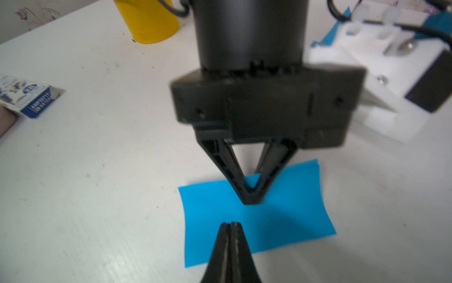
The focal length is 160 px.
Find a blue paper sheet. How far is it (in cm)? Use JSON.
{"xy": [289, 219], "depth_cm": 13.3}
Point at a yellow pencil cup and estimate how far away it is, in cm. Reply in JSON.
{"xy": [153, 24], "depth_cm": 26.6}
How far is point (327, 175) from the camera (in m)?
0.15
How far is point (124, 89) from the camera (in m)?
0.23
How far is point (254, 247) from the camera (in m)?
0.12
